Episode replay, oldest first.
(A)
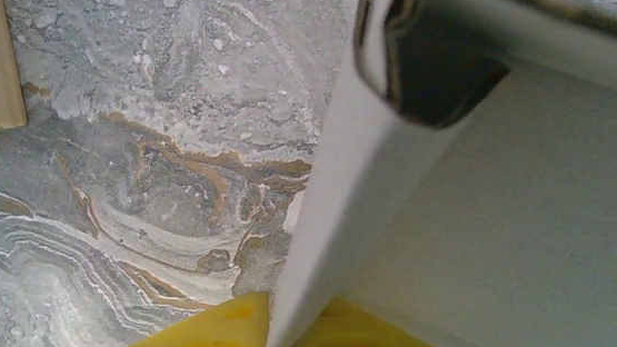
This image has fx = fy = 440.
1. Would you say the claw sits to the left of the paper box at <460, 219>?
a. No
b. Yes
b
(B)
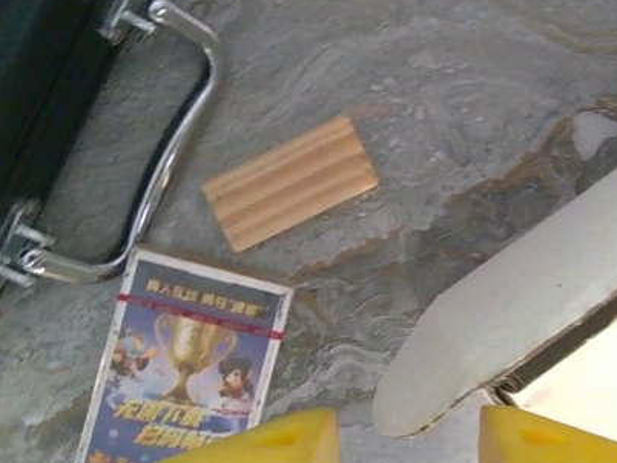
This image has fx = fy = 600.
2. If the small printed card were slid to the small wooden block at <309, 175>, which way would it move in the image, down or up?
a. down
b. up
b
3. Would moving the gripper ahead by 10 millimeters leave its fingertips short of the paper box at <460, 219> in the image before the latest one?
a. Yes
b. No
a
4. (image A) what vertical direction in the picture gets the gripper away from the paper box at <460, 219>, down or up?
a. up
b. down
b
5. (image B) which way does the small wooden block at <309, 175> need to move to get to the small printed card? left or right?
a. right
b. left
b
